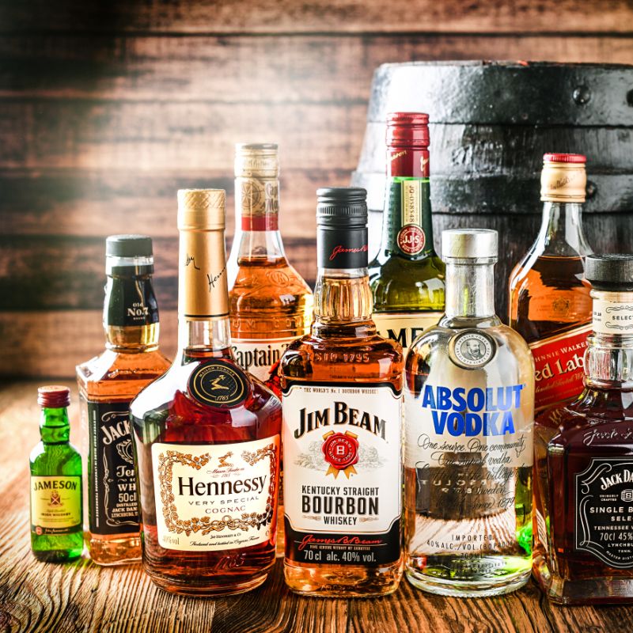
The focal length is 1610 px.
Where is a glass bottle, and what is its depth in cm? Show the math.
Pixel: (205, 434)
Edges: (199, 189), (210, 593)
Size in the image = √((210 - 199)² + (593 - 189)²) = 404 px
Actual size ≈ 29.0 cm
Depth = focal length × actual size / size in the image = 1610 × 29.0 / 404 = 115.6 cm
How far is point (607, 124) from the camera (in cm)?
134.8
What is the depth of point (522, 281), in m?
1.26
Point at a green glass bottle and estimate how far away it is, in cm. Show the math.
Pixel: (407, 239)
Edges: (405, 347), (407, 112)
Size in the image = √((407 - 405)² + (347 - 112)²) = 235 px
Actual size ≈ 18.1 cm
Depth = focal length × actual size / size in the image = 1610 × 18.1 / 235 = 124.0 cm
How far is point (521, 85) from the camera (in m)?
1.33
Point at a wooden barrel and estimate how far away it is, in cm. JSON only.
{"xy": [557, 119], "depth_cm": 133.5}
